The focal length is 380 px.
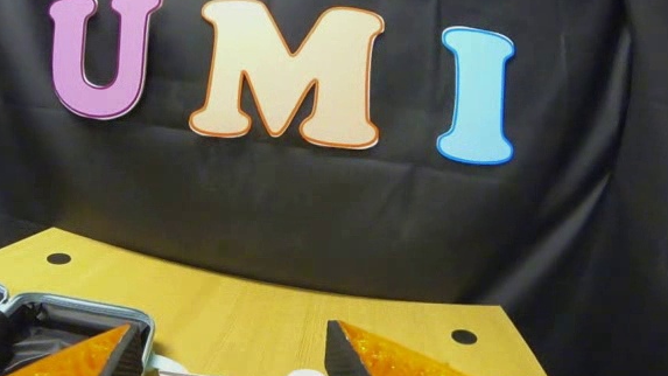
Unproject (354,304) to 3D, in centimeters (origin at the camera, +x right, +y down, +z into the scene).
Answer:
(5.4, 27.3, 74.7)

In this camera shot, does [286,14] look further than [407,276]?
No

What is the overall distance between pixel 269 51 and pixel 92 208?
1.848ft

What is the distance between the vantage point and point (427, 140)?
2.371 ft

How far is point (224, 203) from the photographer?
2.380 feet

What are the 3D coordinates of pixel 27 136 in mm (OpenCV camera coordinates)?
(-720, -135, 655)

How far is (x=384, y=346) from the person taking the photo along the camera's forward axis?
0.429ft

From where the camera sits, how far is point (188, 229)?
29.01 inches

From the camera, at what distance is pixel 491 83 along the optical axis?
2.349 feet

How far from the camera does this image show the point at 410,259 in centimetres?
76.4

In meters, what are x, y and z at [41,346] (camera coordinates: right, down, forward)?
(-0.400, 0.279, 0.369)

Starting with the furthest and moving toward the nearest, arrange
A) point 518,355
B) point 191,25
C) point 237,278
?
point 237,278 → point 191,25 → point 518,355

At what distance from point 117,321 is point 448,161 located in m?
0.672

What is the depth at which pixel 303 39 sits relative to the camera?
2.303ft

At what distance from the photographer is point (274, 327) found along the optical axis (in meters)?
0.621

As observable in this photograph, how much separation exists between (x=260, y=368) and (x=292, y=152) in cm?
44.4

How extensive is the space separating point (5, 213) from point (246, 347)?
0.761 metres

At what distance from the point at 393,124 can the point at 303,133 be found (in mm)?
179

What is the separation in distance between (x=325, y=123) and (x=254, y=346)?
0.476m

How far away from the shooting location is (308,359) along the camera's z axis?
55.0 cm

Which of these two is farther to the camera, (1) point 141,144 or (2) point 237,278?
(2) point 237,278

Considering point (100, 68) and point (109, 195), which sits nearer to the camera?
point (100, 68)

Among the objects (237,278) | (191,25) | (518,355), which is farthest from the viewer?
(237,278)
